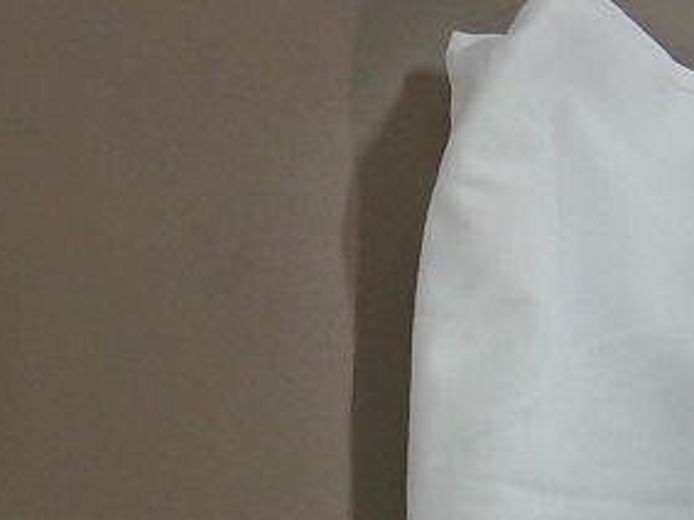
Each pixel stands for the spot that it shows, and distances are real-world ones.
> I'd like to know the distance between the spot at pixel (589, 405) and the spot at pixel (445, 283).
0.061m
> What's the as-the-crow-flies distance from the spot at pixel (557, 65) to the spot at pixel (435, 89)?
0.040m
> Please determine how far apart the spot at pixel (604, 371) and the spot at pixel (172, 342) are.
0.130m
